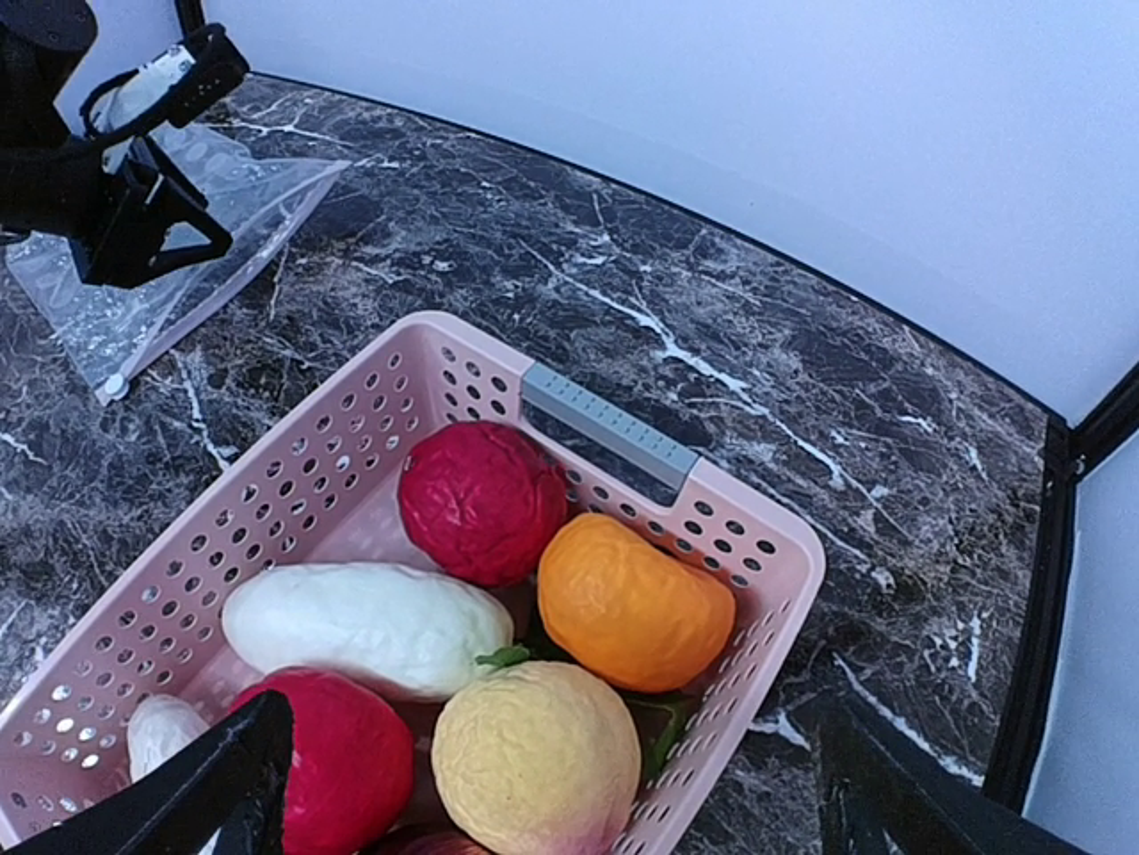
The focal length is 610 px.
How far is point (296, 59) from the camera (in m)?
0.64
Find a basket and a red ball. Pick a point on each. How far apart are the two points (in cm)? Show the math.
Basket: at (310, 494), depth ≈ 26.3 cm
Red ball: at (484, 508), depth ≈ 23.4 cm
Difference across the image ≈ 8.5 cm
Depth difference = 26.3 - 23.4 = 2.9 cm
Total distance = √(difference across the image² + depth difference²) = √(8.5² + 2.9²) = 9.0 cm
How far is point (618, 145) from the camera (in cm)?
50.0
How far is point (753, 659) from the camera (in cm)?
20.4
